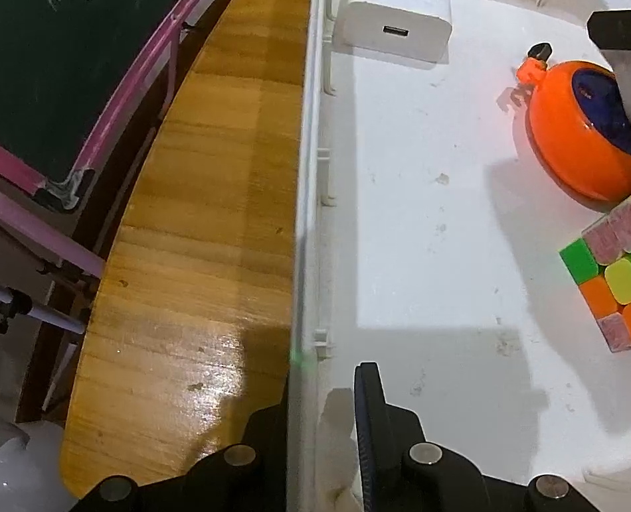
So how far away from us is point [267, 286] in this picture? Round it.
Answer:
0.16 m
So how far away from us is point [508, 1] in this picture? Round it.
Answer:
0.22 m
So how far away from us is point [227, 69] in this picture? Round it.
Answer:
0.19 m
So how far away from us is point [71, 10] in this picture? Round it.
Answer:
0.27 m
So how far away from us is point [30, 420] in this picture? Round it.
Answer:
0.65 m
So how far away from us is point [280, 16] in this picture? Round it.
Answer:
0.21 m
